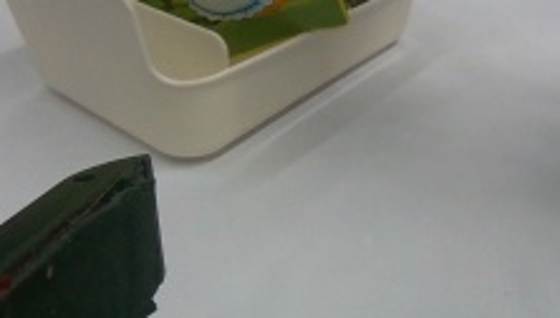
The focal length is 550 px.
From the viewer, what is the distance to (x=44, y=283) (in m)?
0.07

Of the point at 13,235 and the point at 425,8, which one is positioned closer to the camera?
the point at 13,235

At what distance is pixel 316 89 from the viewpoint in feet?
1.11

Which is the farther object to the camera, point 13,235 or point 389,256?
point 389,256

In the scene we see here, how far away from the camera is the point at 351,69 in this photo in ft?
1.18

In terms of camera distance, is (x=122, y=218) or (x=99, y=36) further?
(x=99, y=36)

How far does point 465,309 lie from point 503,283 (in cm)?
2.3

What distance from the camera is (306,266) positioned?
8.96 inches

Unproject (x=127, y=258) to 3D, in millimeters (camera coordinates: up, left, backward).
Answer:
(-15, 22, -84)

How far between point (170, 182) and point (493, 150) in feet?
0.56

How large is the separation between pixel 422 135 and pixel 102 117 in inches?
6.78

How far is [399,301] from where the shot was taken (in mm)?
212

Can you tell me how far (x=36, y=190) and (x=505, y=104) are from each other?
0.855 feet

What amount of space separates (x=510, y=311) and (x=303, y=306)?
0.269 feet

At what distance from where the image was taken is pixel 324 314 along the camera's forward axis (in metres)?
0.21

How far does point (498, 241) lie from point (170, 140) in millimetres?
161

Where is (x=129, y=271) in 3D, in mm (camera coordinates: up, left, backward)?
(-16, 21, -85)

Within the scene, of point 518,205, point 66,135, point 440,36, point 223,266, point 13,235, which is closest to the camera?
point 13,235

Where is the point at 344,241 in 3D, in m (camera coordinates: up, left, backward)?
(-0.036, -0.029, -0.239)

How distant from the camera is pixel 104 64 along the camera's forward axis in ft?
0.87

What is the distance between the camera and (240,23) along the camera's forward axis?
0.29 m

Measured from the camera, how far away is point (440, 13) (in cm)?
43.7

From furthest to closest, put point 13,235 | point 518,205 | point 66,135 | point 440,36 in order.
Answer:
point 440,36, point 66,135, point 518,205, point 13,235
